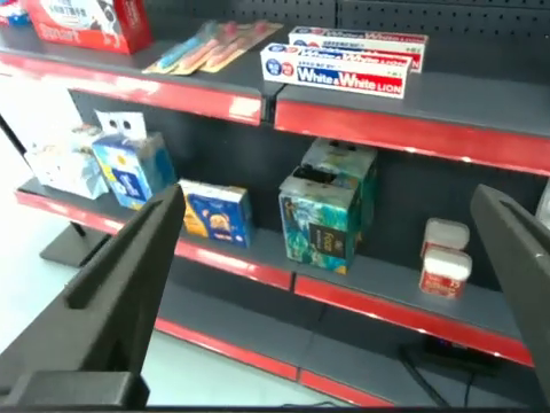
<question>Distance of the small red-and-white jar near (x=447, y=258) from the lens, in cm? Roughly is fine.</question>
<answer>67 centimetres</answer>
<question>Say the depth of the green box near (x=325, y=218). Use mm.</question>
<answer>666 millimetres</answer>
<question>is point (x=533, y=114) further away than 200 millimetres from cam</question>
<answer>Yep</answer>
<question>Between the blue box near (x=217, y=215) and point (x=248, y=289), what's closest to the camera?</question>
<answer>The blue box near (x=217, y=215)</answer>
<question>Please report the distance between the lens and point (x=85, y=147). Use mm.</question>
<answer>931 millimetres</answer>
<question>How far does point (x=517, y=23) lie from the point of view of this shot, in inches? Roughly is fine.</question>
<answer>22 inches</answer>
